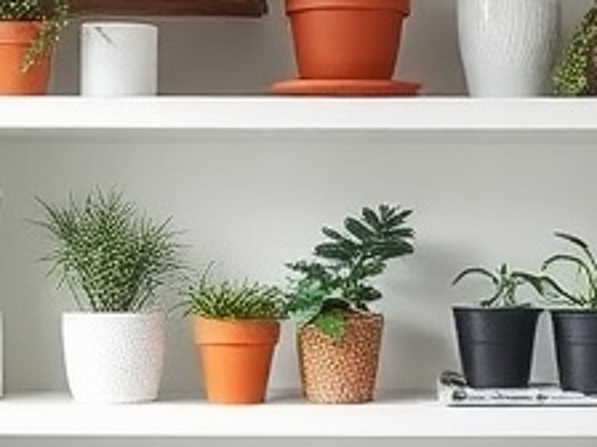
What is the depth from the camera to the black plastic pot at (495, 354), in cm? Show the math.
Edge pixels: (452, 319), (539, 319)
Real size across the line of sight ≈ 9.6 cm
Size in the image = 539 − 452 = 87 px
Focal length ≈ 2080 px
Depth = focal length × real size ÷ size in the image = 2080 × 9.6 ÷ 87 = 229.5 cm
